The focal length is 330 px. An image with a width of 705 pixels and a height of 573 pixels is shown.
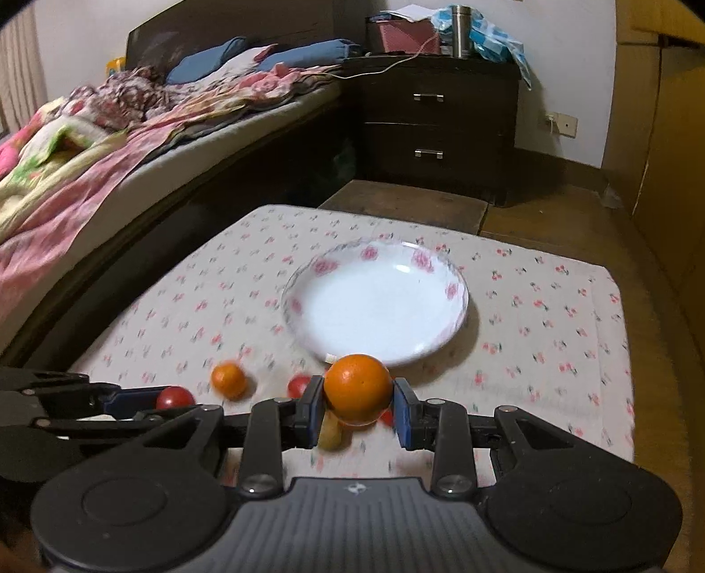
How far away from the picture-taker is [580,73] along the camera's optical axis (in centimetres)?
90.4

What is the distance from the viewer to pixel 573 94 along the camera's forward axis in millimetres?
989

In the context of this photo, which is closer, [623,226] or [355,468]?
[355,468]

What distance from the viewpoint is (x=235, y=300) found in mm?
390

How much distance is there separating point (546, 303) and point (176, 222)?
22.30 inches

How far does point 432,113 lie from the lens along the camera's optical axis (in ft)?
3.136

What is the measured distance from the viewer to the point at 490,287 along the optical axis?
14.48 inches

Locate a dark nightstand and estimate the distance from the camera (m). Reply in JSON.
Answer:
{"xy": [436, 127], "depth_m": 0.982}

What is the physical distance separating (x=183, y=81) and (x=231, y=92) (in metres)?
0.854

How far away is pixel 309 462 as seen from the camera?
0.773 feet

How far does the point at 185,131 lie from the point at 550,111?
1.363 m

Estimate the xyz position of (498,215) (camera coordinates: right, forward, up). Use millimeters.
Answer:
(497, 1045, 250)

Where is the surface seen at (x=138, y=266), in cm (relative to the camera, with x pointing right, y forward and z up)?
(-33.3, 44.0, 3.5)

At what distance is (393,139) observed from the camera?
1.067 m

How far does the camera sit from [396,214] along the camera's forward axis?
1.783ft

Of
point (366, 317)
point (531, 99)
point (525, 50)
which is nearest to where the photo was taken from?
point (366, 317)

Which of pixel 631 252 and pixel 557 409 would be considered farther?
pixel 631 252

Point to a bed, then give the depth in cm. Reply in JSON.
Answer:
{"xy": [108, 145], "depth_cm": 42.2}

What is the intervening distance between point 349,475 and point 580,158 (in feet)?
5.090
